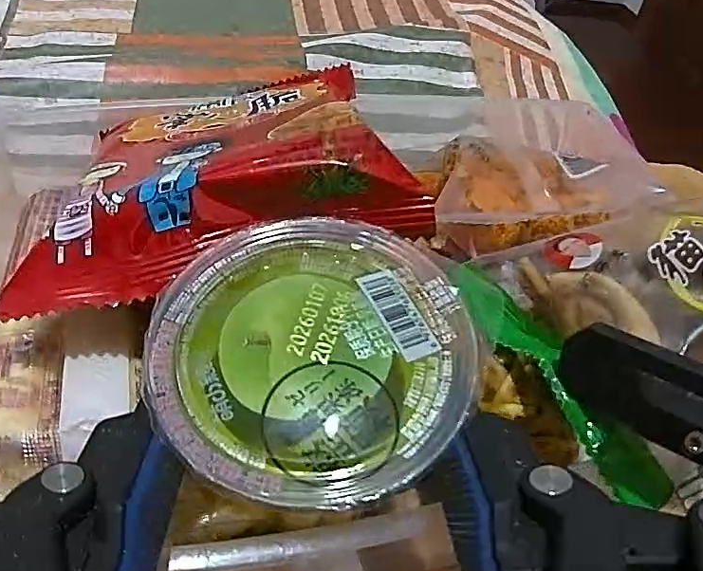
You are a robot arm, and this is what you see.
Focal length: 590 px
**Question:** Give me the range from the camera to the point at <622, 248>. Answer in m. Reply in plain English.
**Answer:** Looks like 0.145m.

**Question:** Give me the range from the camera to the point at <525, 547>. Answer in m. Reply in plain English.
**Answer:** Looks like 0.073m.

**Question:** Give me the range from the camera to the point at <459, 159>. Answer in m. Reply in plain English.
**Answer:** Looks like 0.189m.

